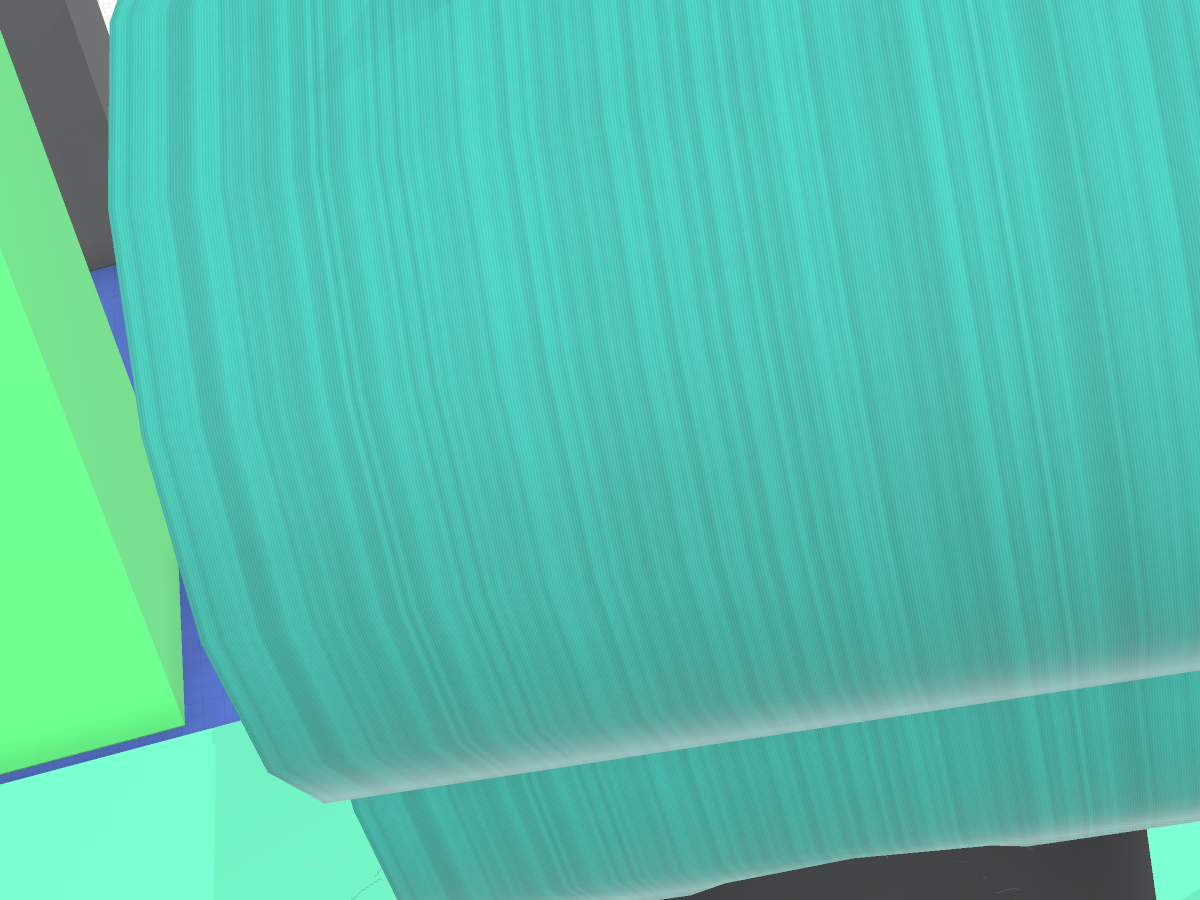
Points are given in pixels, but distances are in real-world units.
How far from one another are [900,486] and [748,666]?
29mm

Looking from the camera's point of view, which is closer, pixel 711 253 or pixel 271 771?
pixel 711 253

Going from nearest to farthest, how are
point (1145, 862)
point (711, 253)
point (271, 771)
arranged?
point (711, 253)
point (271, 771)
point (1145, 862)

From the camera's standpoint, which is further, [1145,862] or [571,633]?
[1145,862]

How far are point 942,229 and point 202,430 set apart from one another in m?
0.074

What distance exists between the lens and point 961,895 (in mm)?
360

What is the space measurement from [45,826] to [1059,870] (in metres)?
0.328

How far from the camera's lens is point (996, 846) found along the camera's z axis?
357 millimetres

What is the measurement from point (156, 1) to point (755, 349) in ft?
0.243

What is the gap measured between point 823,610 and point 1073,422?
0.033 metres

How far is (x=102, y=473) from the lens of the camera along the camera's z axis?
1.994 metres

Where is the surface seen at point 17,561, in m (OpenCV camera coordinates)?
(-0.408, 0.078, 1.963)

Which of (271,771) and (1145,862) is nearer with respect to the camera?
(271,771)

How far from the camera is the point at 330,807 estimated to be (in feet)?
2.035

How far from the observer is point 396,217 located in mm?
271

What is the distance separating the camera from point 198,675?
6.936 feet

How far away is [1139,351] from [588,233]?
0.053 metres

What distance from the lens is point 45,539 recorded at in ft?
6.421

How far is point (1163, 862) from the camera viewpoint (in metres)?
0.552

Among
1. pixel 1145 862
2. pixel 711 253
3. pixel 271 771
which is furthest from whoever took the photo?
pixel 1145 862

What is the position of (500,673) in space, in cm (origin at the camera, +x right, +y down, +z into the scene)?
(-1.0, 2.3, 28.7)

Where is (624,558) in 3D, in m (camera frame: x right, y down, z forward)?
(0.002, 0.011, 0.275)

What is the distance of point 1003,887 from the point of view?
14.22 inches
